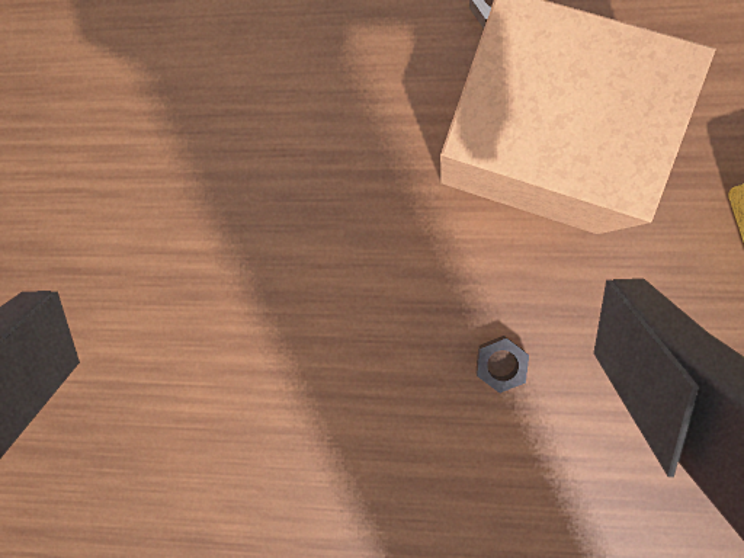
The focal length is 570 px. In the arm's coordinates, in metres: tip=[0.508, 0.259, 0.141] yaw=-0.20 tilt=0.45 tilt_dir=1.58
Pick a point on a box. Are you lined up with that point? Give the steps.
Box: pixel (573, 115)
Where the gripper would land: (395, 290)
Offset right in the image ≈ 0.059 m
Offset up in the image ≈ 0.054 m
Image right, in the arm's axes = (cos(yaw), sin(yaw)) = (cos(-0.20), sin(-0.20)) = (0.980, -0.199)
Image up, in the arm's axes = (-sin(yaw), cos(yaw)) = (0.199, 0.980)
Move = offset right × image right + offset up × image up = 0.059 × (0.980, -0.199) + 0.054 × (0.199, 0.980) = (0.069, 0.041) m
New position = tip + move = (0.508, 0.259) + (0.069, 0.041) = (0.577, 0.300) m
Distance to move = √(0.069² + 0.041²) = 0.080 m
Lined up (within 0.02 m)? 0.080 ≥ 0.02, so no
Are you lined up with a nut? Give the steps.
Nut: pixel (513, 375)
Where the gripper would land: (395, 290)
Offset right in the image ≈ 0.048 m
Offset up in the image ≈ -0.035 m
Image right, in the arm's axes = (cos(yaw), sin(yaw)) = (cos(-0.20), sin(-0.20)) = (0.980, -0.199)
Image up, in the arm's axes = (-sin(yaw), cos(yaw)) = (0.199, 0.980)
Move = offset right × image right + offset up × image up = 0.048 × (0.980, -0.199) + (-0.035) × (0.199, 0.980) = (0.040, -0.044) m
New position = tip + move = (0.508, 0.259) + (0.040, -0.044) = (0.548, 0.215) m
Distance to move = √(0.040² + (-0.044)²) = 0.059 m
Lined up (within 0.02 m)? 0.059 ≥ 0.02, so no
